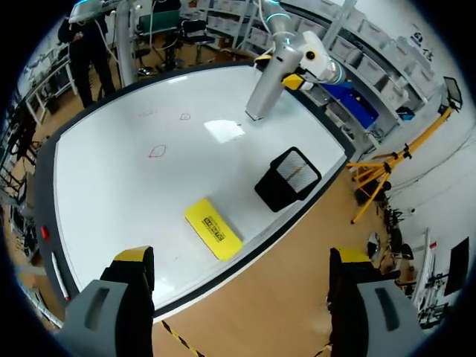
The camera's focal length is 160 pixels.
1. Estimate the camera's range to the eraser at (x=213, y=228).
248 millimetres from the camera.
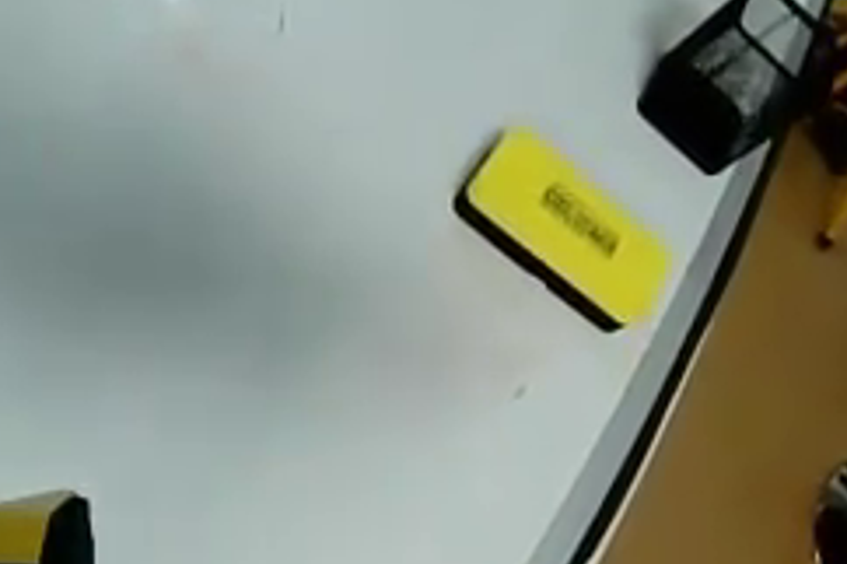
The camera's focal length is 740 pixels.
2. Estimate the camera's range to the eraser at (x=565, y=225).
359 millimetres from the camera.
